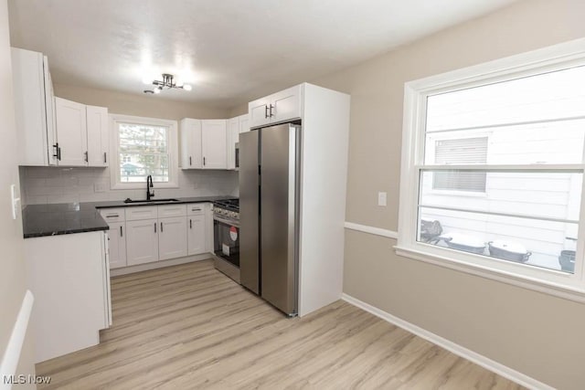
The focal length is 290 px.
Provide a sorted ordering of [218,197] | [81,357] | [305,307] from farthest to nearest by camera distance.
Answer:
[218,197]
[305,307]
[81,357]

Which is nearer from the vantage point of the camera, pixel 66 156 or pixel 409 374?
pixel 409 374

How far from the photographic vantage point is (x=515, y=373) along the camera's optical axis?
1911 mm

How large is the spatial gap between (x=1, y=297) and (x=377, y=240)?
2529 millimetres

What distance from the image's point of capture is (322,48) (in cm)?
253

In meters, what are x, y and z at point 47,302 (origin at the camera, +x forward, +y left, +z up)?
(2.03, 1.74, -0.77)

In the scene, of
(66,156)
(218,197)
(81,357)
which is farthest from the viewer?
(218,197)

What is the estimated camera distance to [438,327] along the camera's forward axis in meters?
2.31

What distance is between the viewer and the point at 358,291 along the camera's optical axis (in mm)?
2939

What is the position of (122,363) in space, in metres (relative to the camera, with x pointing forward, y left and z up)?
(2.03, 1.21, -1.20)

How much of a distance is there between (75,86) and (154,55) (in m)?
1.85

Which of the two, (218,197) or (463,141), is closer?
(463,141)

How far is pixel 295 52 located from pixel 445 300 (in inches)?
97.8

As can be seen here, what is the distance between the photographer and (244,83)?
11.8ft

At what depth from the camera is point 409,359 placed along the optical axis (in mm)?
2131

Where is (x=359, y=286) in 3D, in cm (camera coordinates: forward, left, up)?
(293, -69, -94)

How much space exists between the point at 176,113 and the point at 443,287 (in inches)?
171

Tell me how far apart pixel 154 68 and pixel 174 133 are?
1.62 metres

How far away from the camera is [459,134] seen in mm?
2244

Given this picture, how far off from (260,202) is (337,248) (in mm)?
944

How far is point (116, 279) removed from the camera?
358 cm

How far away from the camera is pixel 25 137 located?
2.16 m

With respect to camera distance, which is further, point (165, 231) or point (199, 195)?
point (199, 195)
